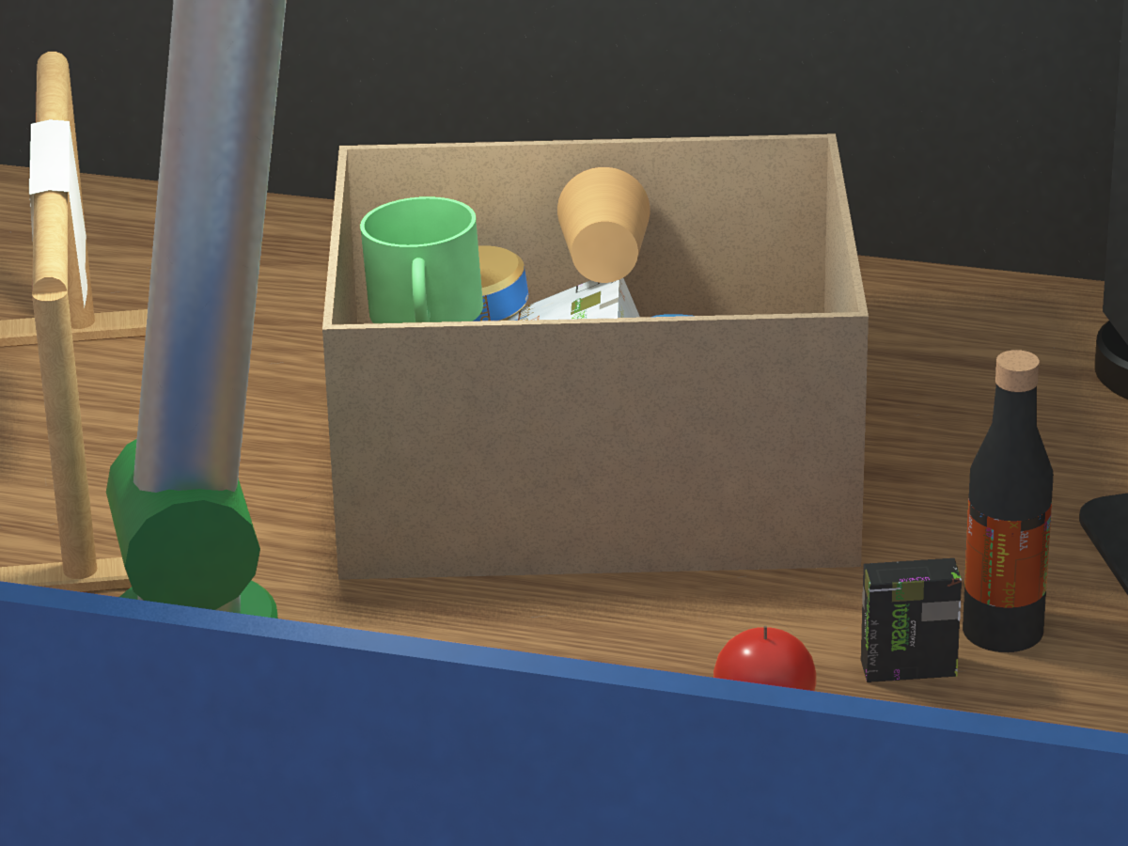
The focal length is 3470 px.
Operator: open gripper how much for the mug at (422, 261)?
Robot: roughly 0.09 m
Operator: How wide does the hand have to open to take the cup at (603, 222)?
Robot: roughly 0.07 m
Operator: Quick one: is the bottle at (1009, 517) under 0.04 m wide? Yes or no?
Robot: no
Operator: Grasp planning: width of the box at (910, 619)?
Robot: roughly 0.07 m
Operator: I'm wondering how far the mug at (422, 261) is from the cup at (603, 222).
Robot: roughly 0.16 m
